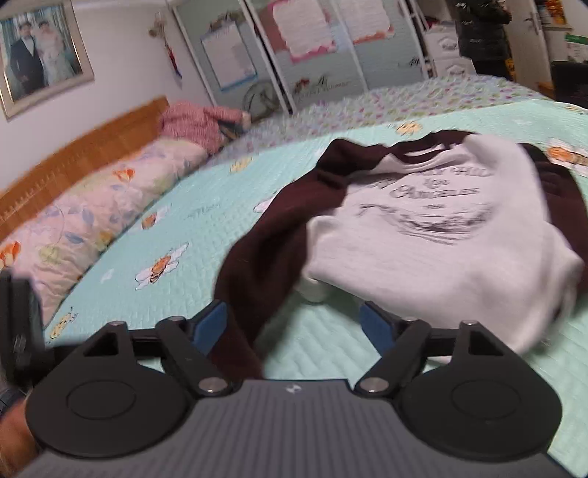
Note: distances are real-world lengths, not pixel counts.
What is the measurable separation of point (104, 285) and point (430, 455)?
0.736 metres

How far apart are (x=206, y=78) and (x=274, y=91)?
2.388 ft

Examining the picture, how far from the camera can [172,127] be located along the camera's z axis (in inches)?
50.46

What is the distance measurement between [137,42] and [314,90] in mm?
1626

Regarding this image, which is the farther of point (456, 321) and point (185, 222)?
point (185, 222)

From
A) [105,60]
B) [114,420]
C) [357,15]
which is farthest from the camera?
[357,15]

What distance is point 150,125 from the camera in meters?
1.585

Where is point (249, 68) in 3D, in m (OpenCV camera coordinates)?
(-0.425, -1.576, 2.120)

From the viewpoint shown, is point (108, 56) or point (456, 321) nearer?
point (456, 321)

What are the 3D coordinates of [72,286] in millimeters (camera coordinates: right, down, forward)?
(-704, 141, 646)

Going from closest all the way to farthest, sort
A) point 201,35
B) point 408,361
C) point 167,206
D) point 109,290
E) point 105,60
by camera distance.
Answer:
point 408,361 < point 109,290 < point 167,206 < point 105,60 < point 201,35

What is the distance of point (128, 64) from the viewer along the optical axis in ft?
4.921

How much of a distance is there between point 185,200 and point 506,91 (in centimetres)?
124.1

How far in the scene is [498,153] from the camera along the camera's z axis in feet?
0.956

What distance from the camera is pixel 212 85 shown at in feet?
7.550

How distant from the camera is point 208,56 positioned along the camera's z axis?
6.925 feet

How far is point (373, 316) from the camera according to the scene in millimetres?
116

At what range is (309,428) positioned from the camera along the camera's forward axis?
0.145 feet

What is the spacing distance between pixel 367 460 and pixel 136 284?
0.579 m

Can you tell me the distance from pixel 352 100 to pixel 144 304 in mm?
1270

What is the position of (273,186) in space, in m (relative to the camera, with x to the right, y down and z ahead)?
(-0.052, -0.128, 0.634)

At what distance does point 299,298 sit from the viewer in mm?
298

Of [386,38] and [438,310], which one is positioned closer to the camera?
[438,310]
